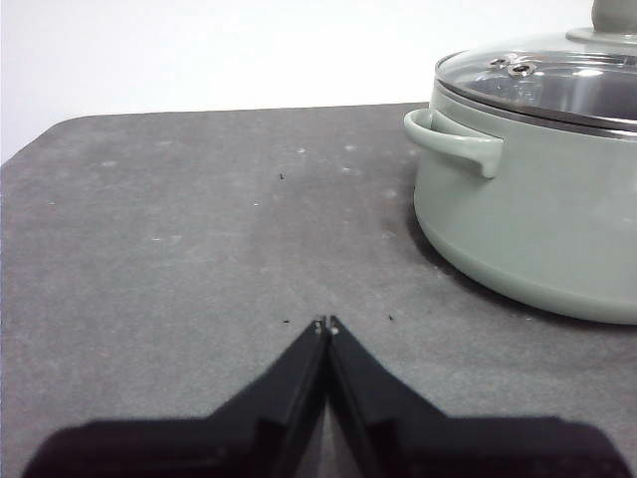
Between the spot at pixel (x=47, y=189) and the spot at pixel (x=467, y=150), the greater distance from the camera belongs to the spot at pixel (x=47, y=189).
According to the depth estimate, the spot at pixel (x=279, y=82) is seven hundred fifty millimetres from the camera.
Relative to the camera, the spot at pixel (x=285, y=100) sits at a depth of seven hundred sixty-seven millimetres.
